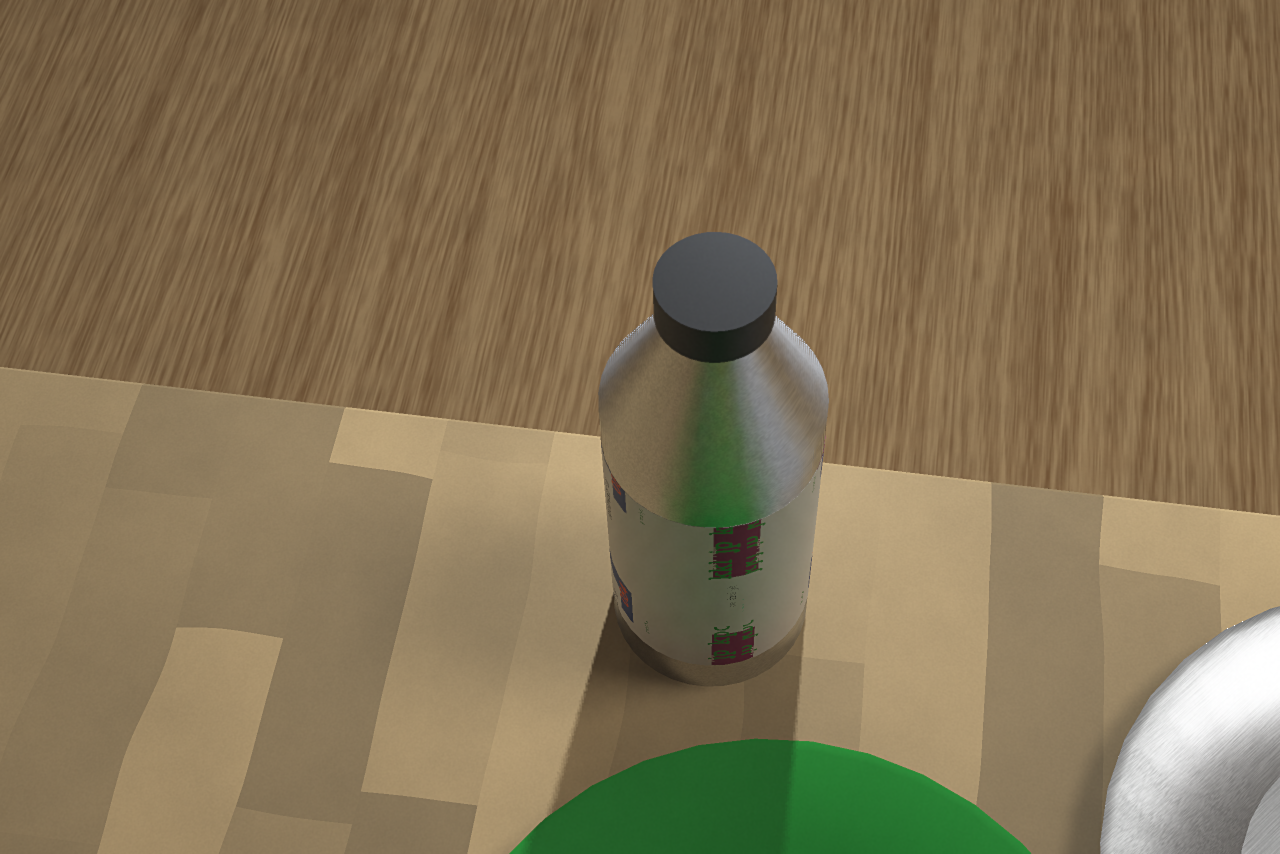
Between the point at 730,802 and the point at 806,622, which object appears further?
the point at 806,622

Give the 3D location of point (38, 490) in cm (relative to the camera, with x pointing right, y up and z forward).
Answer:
(-19.9, -2.1, 60.5)

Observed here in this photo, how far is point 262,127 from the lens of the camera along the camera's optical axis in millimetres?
1832

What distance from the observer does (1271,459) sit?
62.65 inches

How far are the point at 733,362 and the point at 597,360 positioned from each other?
122.3 cm

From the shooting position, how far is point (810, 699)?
21.93 inches

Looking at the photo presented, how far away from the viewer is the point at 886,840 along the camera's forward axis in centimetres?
51.8

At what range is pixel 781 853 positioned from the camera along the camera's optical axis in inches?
20.54

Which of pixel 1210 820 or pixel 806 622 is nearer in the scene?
pixel 1210 820

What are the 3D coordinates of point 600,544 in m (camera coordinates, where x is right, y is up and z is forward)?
(-0.013, -0.038, 0.588)

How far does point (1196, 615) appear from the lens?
0.569 metres

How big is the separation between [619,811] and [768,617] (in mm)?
70

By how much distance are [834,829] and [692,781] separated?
4.3cm

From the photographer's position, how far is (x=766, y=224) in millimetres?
1748

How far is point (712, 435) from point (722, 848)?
0.136m

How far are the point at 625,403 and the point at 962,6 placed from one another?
60.31 inches

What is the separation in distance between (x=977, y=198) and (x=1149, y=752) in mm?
1280

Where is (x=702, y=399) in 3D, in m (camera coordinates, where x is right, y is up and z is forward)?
(0.015, 0.007, 0.451)

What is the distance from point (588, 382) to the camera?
1654mm

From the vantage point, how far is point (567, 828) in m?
0.515
